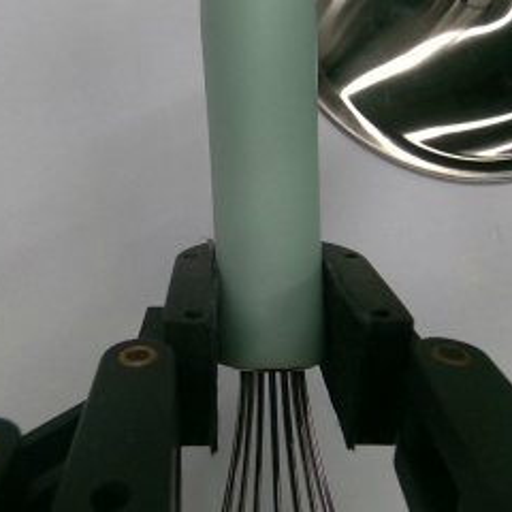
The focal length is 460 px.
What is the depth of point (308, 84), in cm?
8.5
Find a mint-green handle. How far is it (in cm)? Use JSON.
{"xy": [259, 37], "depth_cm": 8.1}
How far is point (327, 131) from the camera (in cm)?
17.7
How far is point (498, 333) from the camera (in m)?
0.16
